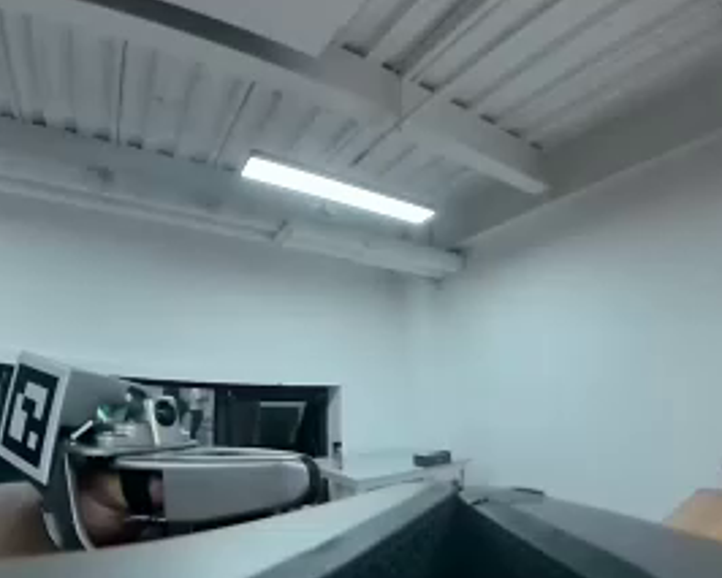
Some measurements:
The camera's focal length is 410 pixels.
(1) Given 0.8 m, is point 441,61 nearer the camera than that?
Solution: no
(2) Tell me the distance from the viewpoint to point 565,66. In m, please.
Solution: 1.644 m or so.
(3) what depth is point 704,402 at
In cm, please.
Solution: 146.6 cm from the camera.
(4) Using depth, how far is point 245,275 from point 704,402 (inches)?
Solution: Somewhere around 117.8 in.
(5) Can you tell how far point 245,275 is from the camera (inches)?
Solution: Point 245,275 sits about 122.0 in away.
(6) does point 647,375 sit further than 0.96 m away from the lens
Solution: yes
